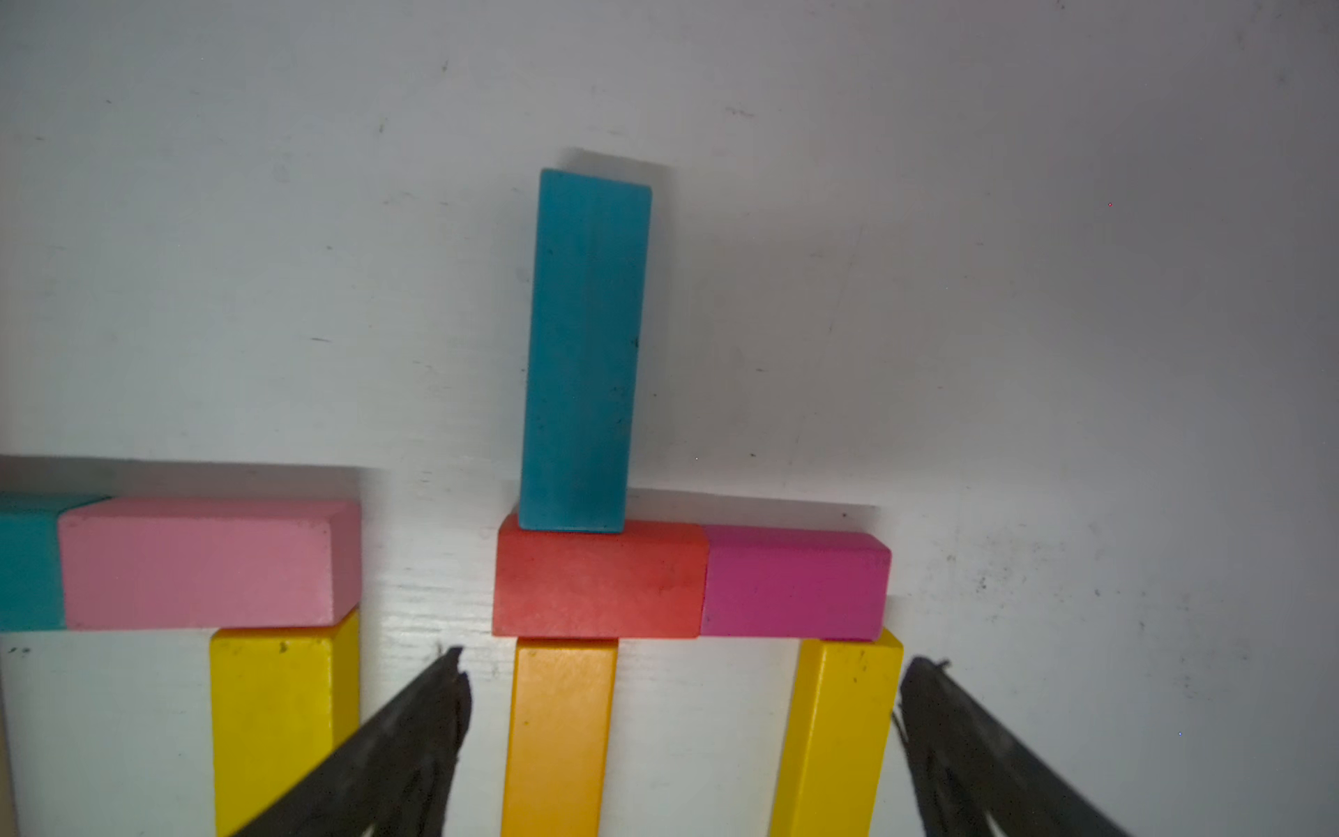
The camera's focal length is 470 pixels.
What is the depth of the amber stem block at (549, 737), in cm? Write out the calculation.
Real size ≈ 2.9 cm
Edge pixels: (509, 734), (608, 742)
Size in the image = √((608 − 509)² + (742 − 734)²) = 99 px
Depth = focal length × real size ÷ size in the image = 470 × 2.9 ÷ 99 = 13.8 cm
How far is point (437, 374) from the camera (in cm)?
13.4
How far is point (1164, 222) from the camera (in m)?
0.166
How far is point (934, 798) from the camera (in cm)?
8.6
